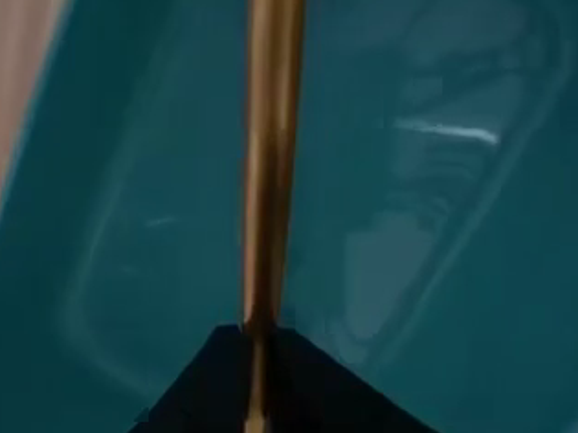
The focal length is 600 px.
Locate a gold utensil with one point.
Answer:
[266, 142]

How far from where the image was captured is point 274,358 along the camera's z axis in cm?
9.3

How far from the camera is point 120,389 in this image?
0.21 meters

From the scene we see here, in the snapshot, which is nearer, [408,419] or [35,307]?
[408,419]

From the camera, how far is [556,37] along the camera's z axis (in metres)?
0.18

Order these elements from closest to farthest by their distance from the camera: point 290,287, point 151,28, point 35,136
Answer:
point 35,136 < point 151,28 < point 290,287

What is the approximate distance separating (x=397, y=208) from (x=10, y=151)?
13.3 cm

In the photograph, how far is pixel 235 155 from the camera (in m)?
0.19

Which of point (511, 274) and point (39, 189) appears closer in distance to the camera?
point (39, 189)

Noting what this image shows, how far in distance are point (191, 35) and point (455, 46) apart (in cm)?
7.8

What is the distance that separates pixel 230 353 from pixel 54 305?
132 millimetres

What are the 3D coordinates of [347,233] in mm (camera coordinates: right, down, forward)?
(18, 6, 195)

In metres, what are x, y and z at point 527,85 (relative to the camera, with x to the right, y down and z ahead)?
(0.067, -0.037, 0.181)

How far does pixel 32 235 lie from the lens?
17.0cm

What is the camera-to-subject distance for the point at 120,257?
0.663 ft

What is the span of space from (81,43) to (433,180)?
0.11 metres

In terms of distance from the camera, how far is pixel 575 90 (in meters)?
0.18

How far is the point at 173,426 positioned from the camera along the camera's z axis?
0.07 metres
